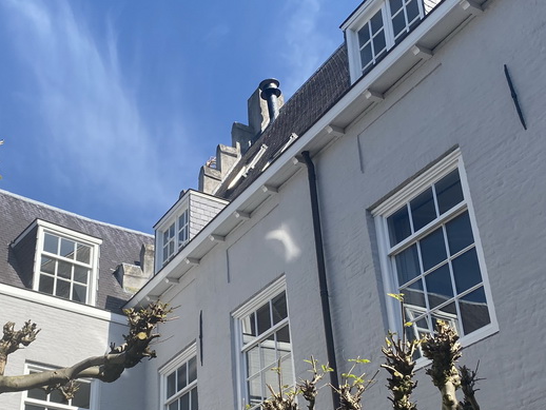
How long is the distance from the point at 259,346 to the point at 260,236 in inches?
62.4

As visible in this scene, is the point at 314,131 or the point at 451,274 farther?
the point at 314,131

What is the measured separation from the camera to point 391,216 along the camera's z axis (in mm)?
9991

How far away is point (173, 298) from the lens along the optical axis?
1411 centimetres

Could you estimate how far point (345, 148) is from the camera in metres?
10.9

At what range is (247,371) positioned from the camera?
1173cm

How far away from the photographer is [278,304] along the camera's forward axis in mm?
11535

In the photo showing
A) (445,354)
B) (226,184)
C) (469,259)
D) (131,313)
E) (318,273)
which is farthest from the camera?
(226,184)

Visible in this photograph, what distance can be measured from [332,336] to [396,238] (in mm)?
1370

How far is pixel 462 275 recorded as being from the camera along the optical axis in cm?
865

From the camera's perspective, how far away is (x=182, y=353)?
1351 centimetres

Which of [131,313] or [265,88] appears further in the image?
[265,88]

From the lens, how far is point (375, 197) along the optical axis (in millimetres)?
10041

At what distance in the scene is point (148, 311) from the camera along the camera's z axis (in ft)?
19.6

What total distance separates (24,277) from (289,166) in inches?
226

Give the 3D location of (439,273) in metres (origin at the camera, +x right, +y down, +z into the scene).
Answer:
(1.75, 0.73, 8.98)

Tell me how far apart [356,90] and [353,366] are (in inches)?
133

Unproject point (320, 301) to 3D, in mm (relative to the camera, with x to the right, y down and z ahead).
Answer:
(585, 1187, 10294)

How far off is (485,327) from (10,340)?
4.38m

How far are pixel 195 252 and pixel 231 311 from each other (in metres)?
1.56

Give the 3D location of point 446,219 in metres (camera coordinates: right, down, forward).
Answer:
(1.83, 0.16, 9.03)

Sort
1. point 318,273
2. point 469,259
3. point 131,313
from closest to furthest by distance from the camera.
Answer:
point 131,313, point 469,259, point 318,273
